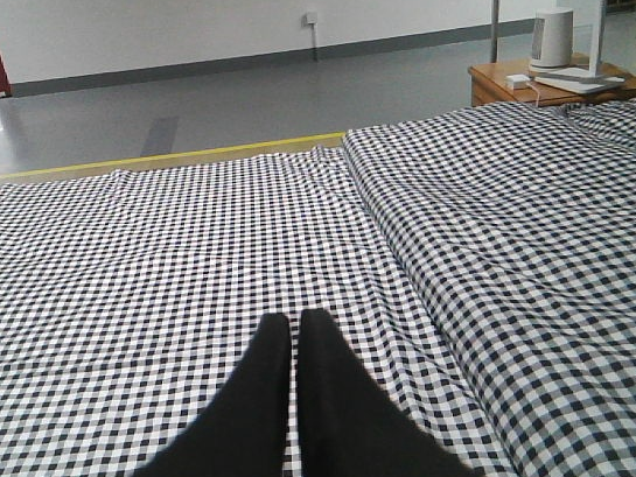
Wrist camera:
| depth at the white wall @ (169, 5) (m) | 4.24 |
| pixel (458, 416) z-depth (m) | 0.68 |
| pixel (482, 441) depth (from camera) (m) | 0.65 |
